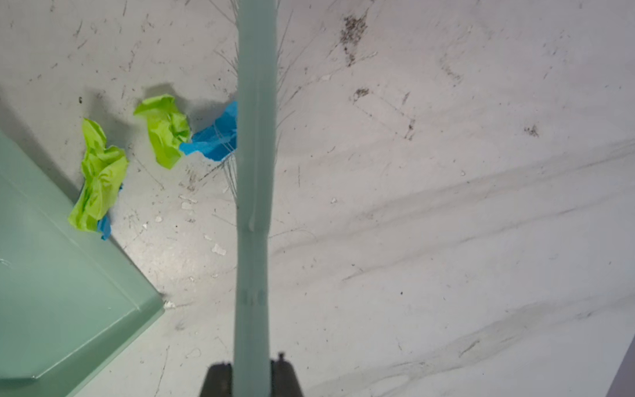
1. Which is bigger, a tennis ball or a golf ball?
A tennis ball
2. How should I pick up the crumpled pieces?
Pinch each one gently by a raised fold, since they look thin and could tear.
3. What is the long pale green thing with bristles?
It looks like a brush, seen from above with its bristles sticking out at the sides.
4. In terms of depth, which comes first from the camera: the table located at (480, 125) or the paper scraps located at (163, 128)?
the paper scraps
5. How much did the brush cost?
I can't tell its price from a photo.
